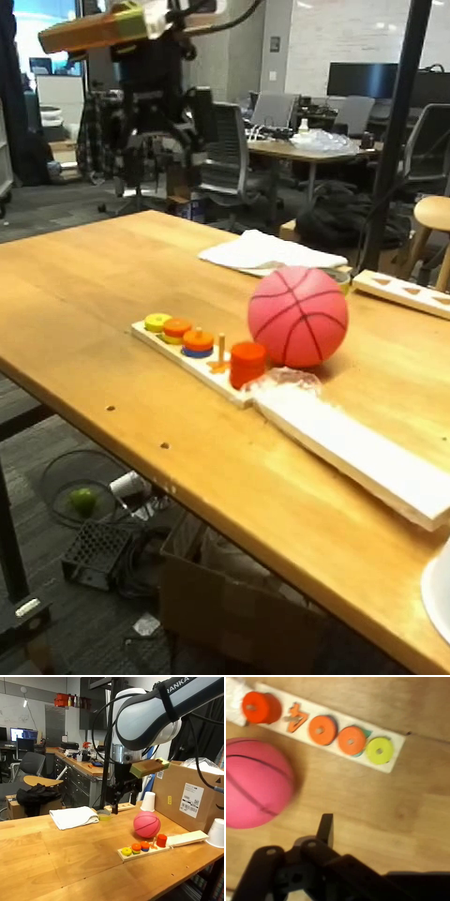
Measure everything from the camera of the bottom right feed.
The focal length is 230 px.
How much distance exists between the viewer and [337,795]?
1.177 feet

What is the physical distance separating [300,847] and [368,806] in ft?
0.82

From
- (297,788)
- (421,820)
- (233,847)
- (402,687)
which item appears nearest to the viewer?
(402,687)

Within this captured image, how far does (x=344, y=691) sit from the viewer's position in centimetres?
30.9

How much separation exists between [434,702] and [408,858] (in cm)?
24.1

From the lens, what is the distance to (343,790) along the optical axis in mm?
354

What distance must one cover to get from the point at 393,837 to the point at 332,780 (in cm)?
13.5

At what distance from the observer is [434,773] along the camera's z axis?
0.32m

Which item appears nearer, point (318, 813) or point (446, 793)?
point (446, 793)

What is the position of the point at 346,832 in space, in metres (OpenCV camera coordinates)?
(0.014, 0.072, 0.376)

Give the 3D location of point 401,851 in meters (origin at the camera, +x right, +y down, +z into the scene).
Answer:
(0.104, 0.102, 0.368)

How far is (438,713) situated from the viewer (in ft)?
0.96

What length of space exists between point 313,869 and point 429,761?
26.1 cm

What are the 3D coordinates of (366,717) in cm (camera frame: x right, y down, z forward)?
(4.0, -9.9, 31.3)

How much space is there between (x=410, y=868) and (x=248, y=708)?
337mm

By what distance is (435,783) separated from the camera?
323 mm

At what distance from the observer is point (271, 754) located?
30.1 cm

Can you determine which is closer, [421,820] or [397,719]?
[397,719]

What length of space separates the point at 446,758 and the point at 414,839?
5.30 inches

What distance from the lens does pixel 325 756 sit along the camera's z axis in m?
0.34

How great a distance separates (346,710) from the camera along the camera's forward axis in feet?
1.04

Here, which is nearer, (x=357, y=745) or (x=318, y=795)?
(x=357, y=745)

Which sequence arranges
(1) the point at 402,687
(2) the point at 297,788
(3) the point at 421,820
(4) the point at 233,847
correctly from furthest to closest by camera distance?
(4) the point at 233,847
(2) the point at 297,788
(3) the point at 421,820
(1) the point at 402,687
